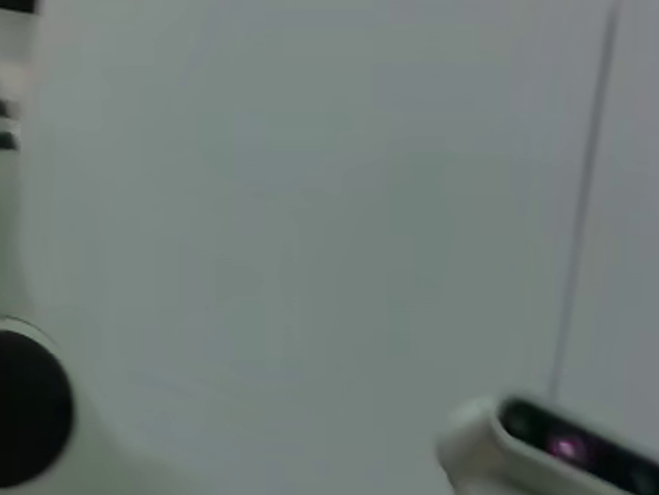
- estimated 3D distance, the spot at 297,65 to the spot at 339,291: 6.1in
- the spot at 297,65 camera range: 31.1in
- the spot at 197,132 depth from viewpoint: 30.8in
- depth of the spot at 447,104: 31.1in
